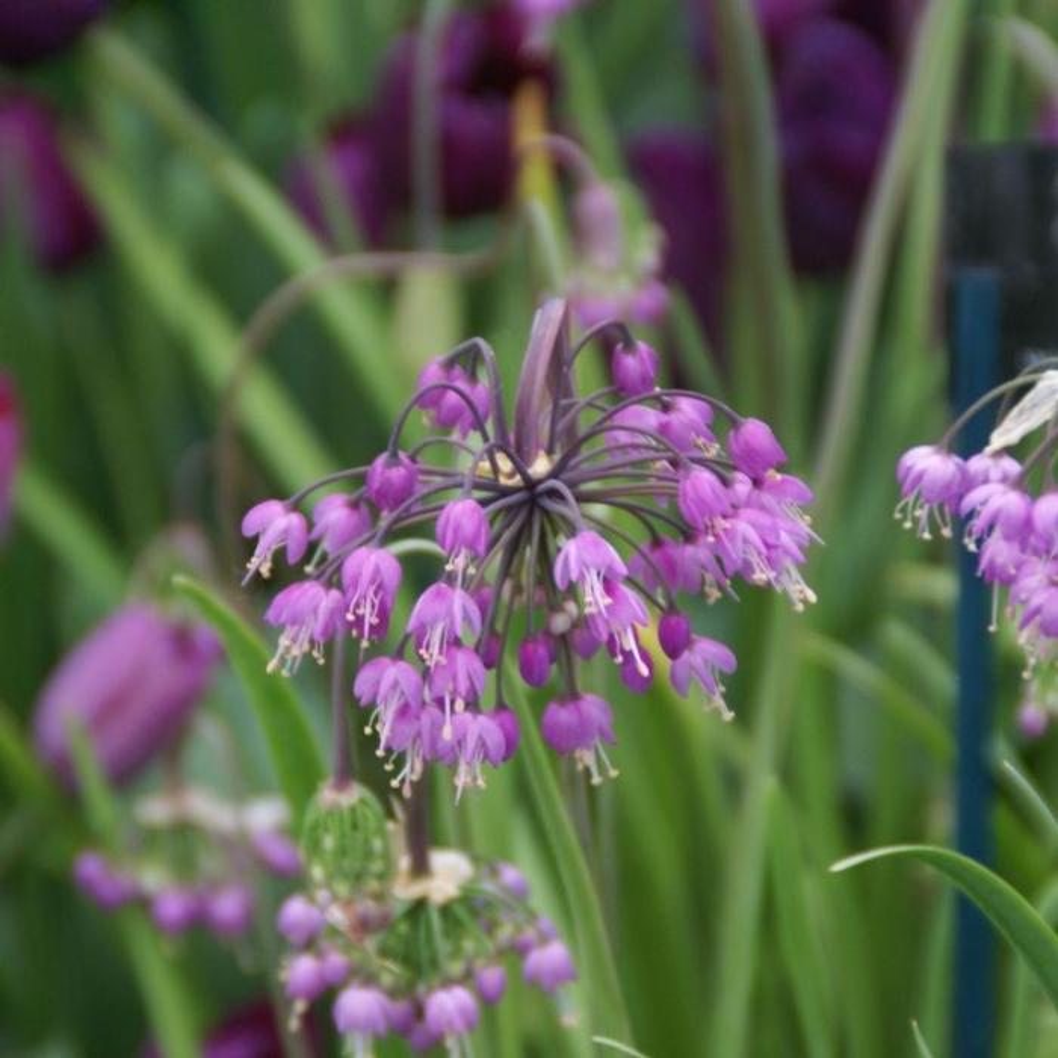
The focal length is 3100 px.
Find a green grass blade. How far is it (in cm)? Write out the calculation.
Pixel: (254, 207)
Opposite edges: (103, 29), (402, 404)
Size in pixels = √((402 - 103)² + (404 - 29)²) = 480 px
Actual size ≈ 8.8 cm
Distance from the camera = focal length × actual size / size in pixels = 3100 × 8.8 / 480 = 56.8 cm
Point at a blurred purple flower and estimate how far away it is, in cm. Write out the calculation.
Pixel: (830, 136)
Opposite edges: (818, 269), (839, 21)
Size in pixels = √((839 - 818)² + (269 - 21)²) = 249 px
Actual size ≈ 5.0 cm
Distance from the camera = focal length × actual size / size in pixels = 3100 × 5.0 / 249 = 62.2 cm
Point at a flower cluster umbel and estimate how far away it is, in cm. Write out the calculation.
Pixel: (534, 550)
Opposite edges: (275, 655), (779, 451)
Size in pixels = √((779 - 275)² + (655 - 451)²) = 544 px
Actual size ≈ 5.7 cm
Distance from the camera = focal length × actual size / size in pixels = 3100 × 5.7 / 544 = 32.5 cm
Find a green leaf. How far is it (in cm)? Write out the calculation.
Pixel: (572, 878)
Opposite edges: (514, 679), (620, 1039)
Size in pixels = √((620 - 514)² + (1039 - 679)²) = 375 px
Actual size ≈ 4.2 cm
Distance from the camera = focal length × actual size / size in pixels = 3100 × 4.2 / 375 = 34.7 cm
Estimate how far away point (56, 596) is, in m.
0.68
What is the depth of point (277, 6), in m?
0.77
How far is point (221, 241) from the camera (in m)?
0.71
